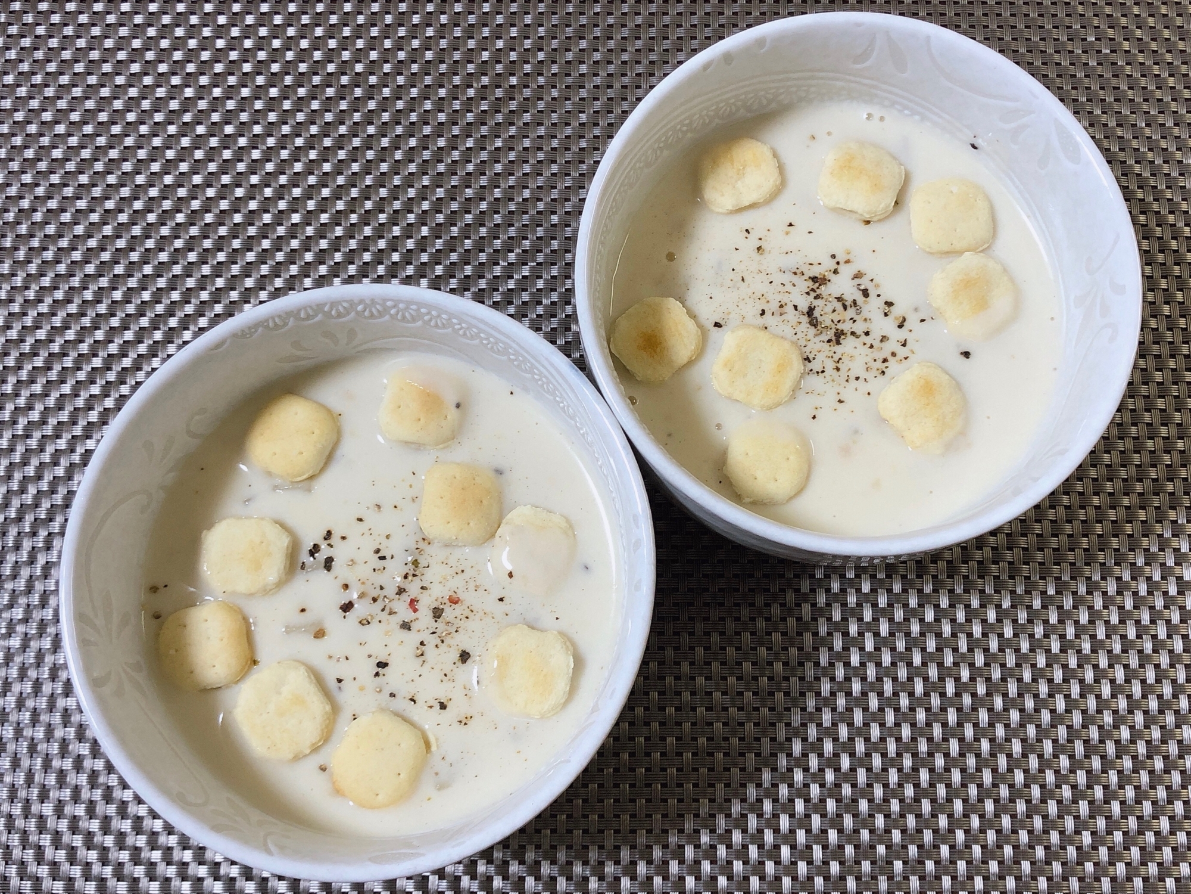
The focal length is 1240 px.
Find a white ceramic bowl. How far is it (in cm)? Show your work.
Location: (155, 466)
Edge pixels: (140, 795), (488, 309)
Apparent span = sqrt((488 - 140)^2 + (795 - 309)^2) = 598 px
Actual span ≈ 12.2 cm
Depth = focal length * actual span / apparent span = 1240 * 12.2 / 598 = 25.3 cm
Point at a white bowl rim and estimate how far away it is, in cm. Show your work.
Location: (477, 835)
Edge pixels: (168, 821), (554, 349)
Apparent span = sqrt((554 - 168)^2 + (821 - 349)^2) = 610 px
Actual span ≈ 11.9 cm
Depth = focal length * actual span / apparent span = 1240 * 11.9 / 610 = 24.2 cm
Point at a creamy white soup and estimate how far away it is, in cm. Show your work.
Location: (390, 592)
Edge pixels: (348, 828), (433, 356)
Apparent span = sqrt((433 - 348)^2 + (828 - 356)^2) = 480 px
Actual span ≈ 10.4 cm
Depth = focal length * actual span / apparent span = 1240 * 10.4 / 480 = 26.9 cm
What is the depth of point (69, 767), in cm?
28.3
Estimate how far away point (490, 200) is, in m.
0.300
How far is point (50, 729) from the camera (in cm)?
28.4
